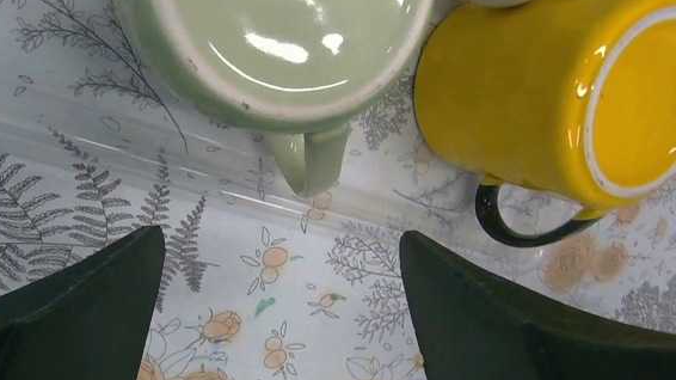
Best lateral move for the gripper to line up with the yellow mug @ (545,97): right.
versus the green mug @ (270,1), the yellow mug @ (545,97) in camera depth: farther
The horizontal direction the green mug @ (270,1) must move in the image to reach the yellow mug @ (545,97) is right.
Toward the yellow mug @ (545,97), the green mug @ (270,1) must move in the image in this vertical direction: down.
